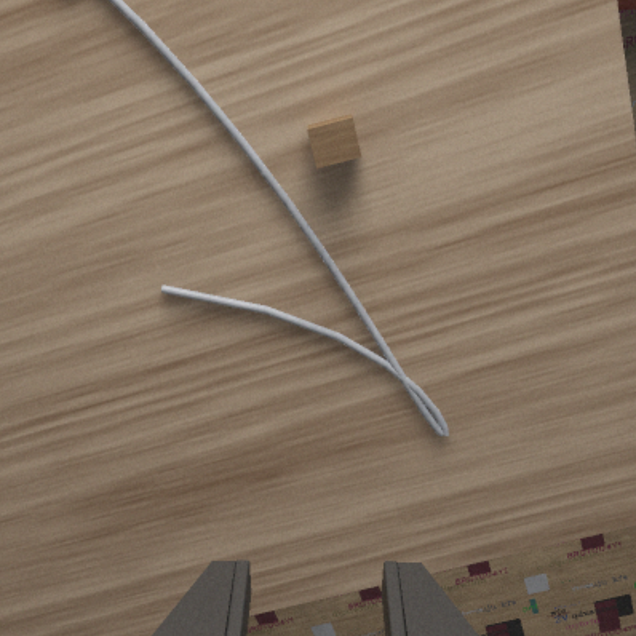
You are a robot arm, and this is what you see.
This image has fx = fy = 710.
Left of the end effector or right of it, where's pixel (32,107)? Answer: left
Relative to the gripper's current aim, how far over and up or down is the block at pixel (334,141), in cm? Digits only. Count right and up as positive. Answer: (0.8, 0.6)
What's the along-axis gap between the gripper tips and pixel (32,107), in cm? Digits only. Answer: 30.4
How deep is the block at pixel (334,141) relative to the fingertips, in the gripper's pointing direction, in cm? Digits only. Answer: 28.2
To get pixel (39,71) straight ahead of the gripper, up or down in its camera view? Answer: up
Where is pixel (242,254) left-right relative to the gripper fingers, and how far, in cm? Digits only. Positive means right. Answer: -4.5
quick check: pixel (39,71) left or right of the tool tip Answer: left
